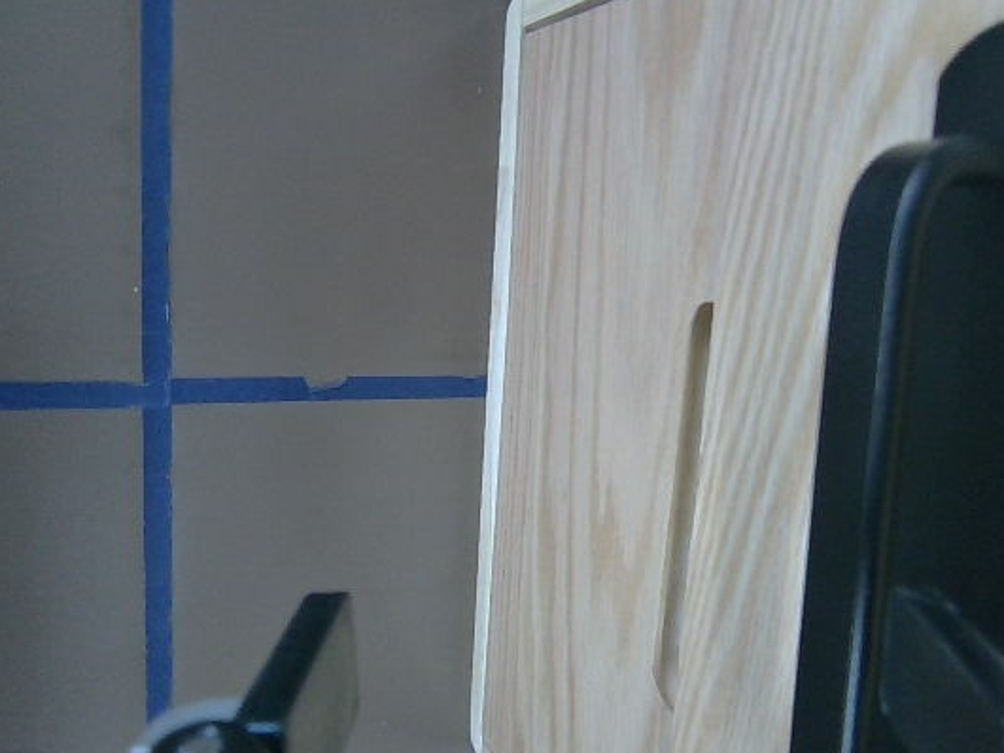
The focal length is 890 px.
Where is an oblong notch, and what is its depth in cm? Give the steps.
Position in the image: (681, 500)
Endpoints: (662, 698), (704, 303)
Span in pixels = √((704 − 662)² + (698 − 303)²) = 397 px
Physical span ≈ 11.7 cm
Depth = focal length × physical span / span in pixels = 890 × 11.7 / 397 = 26.2 cm
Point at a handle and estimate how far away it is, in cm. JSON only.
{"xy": [917, 424], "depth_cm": 14.0}
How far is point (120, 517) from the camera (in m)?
0.327
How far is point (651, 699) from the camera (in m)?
0.266
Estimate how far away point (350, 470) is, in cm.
36.3
